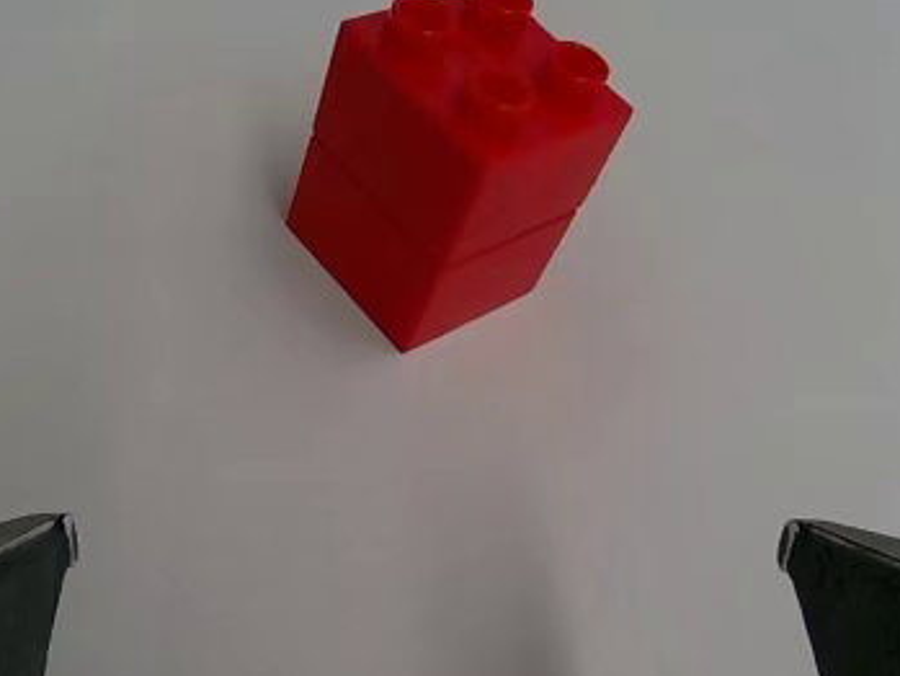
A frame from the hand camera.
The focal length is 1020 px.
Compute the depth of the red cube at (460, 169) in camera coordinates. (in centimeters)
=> about 13.7 centimeters
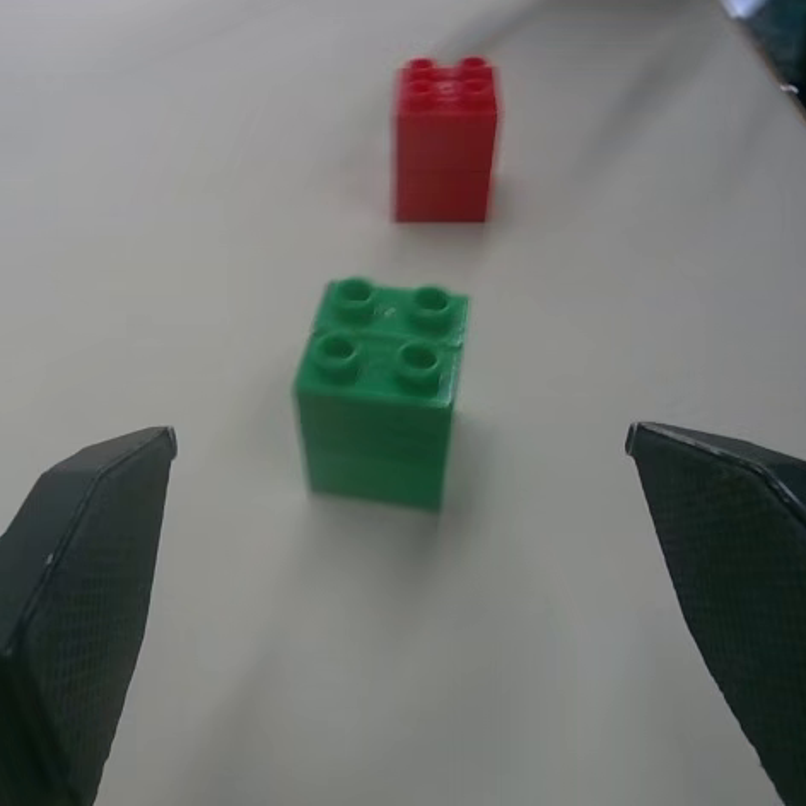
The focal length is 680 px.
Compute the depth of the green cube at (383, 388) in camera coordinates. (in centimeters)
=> about 13.0 centimeters
